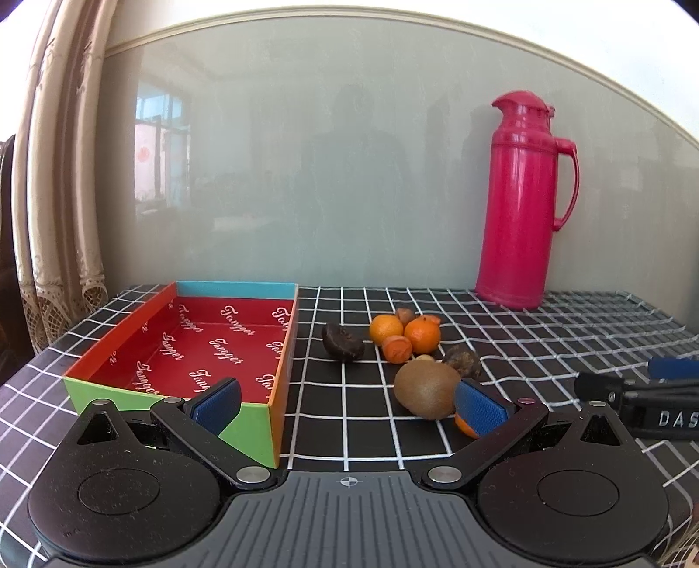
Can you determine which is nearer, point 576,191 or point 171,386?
point 171,386

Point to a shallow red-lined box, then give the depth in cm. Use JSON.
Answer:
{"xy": [210, 345], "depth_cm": 35.0}

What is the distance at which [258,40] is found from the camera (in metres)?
0.451

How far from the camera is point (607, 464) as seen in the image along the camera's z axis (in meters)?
0.050

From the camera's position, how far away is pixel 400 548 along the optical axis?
0.041m

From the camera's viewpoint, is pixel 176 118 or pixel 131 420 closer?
pixel 131 420

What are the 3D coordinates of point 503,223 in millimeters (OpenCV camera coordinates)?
(260, -132, 498)

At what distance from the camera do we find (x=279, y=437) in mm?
210

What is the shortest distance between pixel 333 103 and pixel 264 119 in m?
0.127

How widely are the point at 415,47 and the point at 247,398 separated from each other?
635mm

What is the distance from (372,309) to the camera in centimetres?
49.0

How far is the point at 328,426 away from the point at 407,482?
7.88 inches

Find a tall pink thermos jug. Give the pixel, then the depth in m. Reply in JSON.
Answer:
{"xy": [522, 201], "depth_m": 0.467}

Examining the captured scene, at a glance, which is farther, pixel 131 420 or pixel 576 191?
pixel 576 191

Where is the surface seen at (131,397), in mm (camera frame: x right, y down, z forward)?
(-138, 61, 166)

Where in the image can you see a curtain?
(56, 183)

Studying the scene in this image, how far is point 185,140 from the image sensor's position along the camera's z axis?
0.509m

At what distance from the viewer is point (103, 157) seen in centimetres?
49.6

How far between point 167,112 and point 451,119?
0.549m

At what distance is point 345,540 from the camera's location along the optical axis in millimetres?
43

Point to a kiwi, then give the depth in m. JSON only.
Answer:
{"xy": [426, 388], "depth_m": 0.246}
